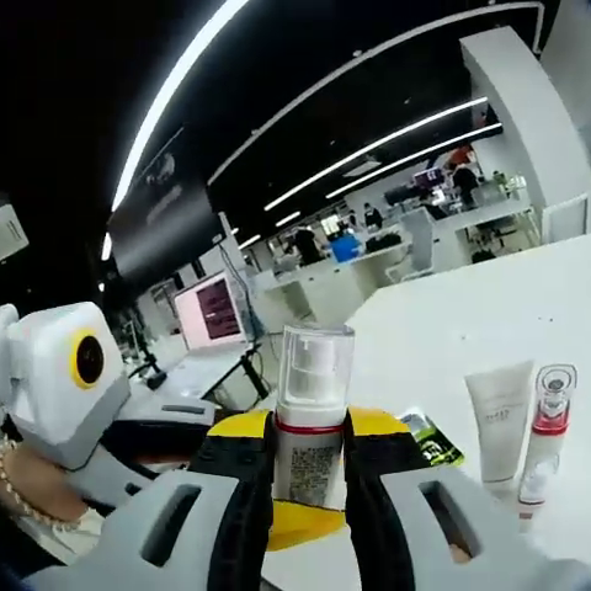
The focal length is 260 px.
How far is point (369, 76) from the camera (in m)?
2.333
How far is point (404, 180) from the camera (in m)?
4.873
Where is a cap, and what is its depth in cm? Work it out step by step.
Pixel: (317, 353)
Opposite edges: (280, 372), (347, 379)
Apparent size = √((347 - 280)² + (379 - 372)²) = 67 px
Actual size ≈ 2.7 cm
Distance = focal length × actual size / apparent size = 260 × 2.7 / 67 = 10.5 cm
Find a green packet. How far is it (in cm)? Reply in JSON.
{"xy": [440, 450], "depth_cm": 29.4}
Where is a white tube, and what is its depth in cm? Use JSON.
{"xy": [500, 390], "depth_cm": 15.8}
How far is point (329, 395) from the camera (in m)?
0.096
